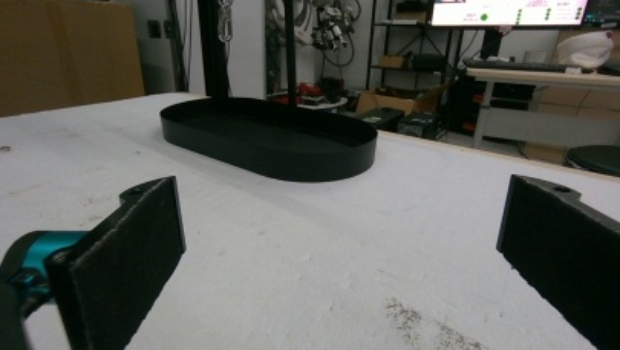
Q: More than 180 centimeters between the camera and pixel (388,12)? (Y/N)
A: Y
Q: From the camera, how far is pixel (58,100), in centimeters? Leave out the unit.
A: 123.6
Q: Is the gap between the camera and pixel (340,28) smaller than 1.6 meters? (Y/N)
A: N
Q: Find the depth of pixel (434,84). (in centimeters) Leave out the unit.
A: 290.3
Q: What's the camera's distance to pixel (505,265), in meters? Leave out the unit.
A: 0.207
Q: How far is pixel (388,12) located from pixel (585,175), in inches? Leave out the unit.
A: 118.6
